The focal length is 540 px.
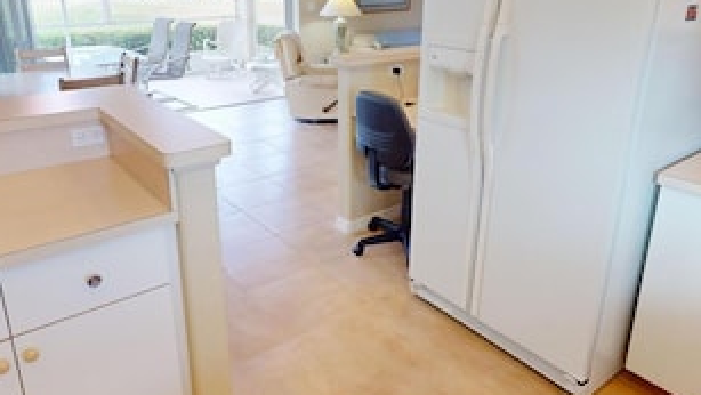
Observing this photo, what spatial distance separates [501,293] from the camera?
7.25ft

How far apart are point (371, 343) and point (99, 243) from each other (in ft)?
4.34

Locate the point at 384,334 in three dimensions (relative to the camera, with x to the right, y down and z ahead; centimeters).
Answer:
(14, 58, 241)

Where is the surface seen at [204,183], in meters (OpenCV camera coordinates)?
(-0.41, -0.04, 1.47)

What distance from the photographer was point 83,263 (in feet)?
4.50

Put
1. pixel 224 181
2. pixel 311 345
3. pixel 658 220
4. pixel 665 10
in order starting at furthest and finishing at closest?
pixel 224 181, pixel 311 345, pixel 658 220, pixel 665 10

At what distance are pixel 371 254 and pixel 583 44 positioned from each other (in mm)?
1695

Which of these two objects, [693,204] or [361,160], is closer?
[693,204]

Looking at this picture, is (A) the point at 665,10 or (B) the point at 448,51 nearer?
(A) the point at 665,10

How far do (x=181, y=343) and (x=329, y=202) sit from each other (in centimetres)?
210

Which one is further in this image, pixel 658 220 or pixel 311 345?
pixel 311 345

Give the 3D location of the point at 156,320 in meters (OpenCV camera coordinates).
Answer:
(-0.56, 0.34, 1.55)

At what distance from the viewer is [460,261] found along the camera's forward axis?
2.34m

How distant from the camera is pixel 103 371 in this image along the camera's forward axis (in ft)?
4.95

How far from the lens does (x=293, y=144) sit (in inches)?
189

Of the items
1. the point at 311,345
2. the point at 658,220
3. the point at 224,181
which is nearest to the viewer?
the point at 658,220

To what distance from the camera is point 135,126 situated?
1571mm

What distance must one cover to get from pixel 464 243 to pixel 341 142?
107cm

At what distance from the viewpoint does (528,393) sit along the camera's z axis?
211cm

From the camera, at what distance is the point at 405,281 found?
2794 millimetres

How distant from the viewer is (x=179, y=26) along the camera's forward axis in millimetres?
6009

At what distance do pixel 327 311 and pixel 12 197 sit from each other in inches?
56.6

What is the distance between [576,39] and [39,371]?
71.5 inches
